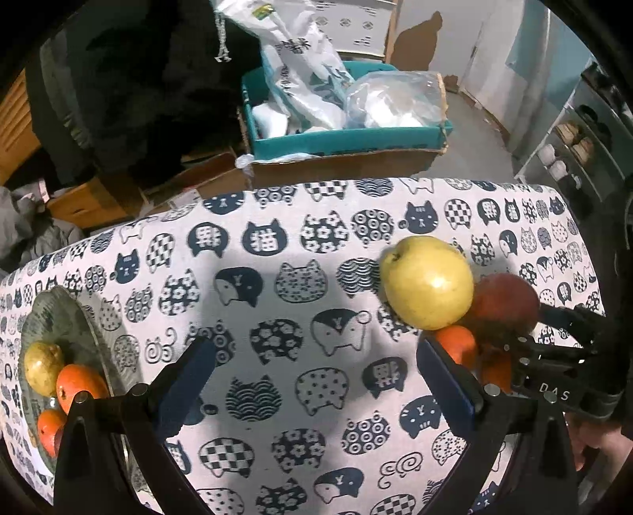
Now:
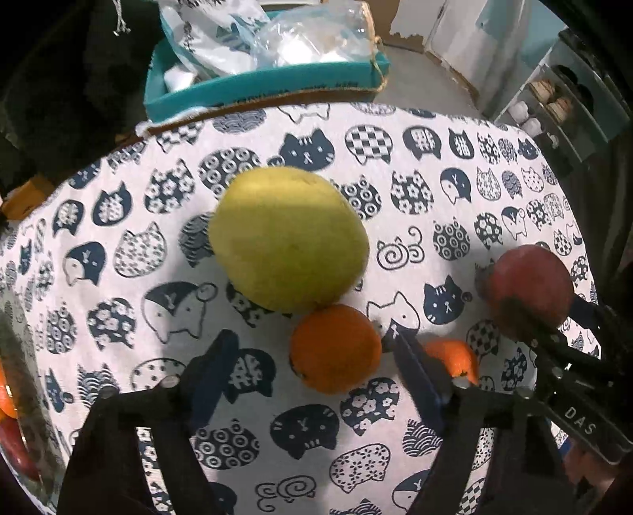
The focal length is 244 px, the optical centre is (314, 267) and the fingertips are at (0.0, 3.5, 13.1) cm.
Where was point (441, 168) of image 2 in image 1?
[499, 230]
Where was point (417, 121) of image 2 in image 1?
[485, 195]
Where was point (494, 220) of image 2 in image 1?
[531, 268]
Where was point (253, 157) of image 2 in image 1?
[389, 219]
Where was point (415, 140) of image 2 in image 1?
[484, 210]
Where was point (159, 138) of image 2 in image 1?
[308, 187]
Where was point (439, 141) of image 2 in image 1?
[499, 209]
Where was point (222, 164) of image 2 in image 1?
[368, 221]
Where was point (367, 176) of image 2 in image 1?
[457, 238]
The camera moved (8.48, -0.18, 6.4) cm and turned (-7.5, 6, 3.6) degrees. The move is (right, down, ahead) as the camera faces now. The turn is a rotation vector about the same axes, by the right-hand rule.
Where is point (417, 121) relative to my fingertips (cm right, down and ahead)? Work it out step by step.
Match in image 1: (485, 195)
Lens distortion: too large to triangulate
Depth ≈ 17.5 cm
Right of the camera ≈ 9.1 cm
Down from the camera ≈ -13.0 cm
Offset = (right, down, depth) − fingertips = (9.1, -13.0, 17.5) − (0.0, 3.5, 13.1) = (9.1, -16.5, 4.4) cm
Between the fingers? no
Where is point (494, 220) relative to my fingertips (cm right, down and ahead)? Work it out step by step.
Match in image 1: (531, 268)
Lens distortion: too large to triangulate
Depth ≈ 18.5 cm
Right of the camera ≈ 17.3 cm
Down from the camera ≈ -4.5 cm
Offset = (right, down, depth) − fingertips = (17.3, -4.5, 18.5) − (0.0, 3.5, 13.1) = (17.3, -8.0, 5.4) cm
Between the fingers? no
